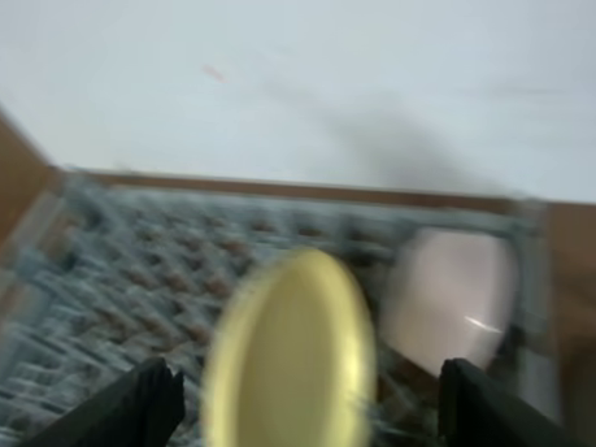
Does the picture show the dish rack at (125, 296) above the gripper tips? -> Yes.
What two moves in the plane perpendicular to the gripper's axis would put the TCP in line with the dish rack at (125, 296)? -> Move 7.6 inches left and 7.7 inches down.
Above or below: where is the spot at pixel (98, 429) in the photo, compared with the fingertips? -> In the photo, the spot at pixel (98, 429) is below the fingertips.
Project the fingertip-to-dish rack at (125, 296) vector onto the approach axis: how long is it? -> The dish rack at (125, 296) is 12.5 inches ahead.
